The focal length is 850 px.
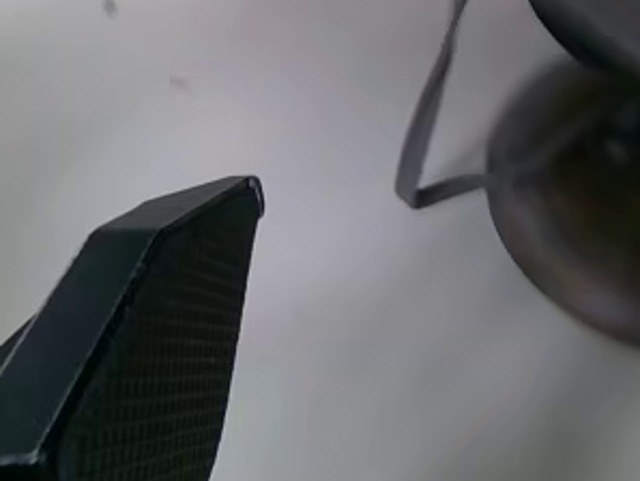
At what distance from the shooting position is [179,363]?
79 mm

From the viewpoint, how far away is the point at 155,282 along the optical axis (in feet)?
0.245

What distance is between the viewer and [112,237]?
0.261 feet

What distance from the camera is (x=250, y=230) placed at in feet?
0.330

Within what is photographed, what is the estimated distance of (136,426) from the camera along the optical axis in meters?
0.072

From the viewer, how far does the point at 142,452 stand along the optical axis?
73 mm

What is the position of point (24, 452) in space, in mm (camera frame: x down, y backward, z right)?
(14, -61, -19)

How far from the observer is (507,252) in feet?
0.910

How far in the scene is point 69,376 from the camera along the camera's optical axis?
6.6cm

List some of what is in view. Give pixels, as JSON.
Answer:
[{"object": "chin cord", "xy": [439, 108]}]
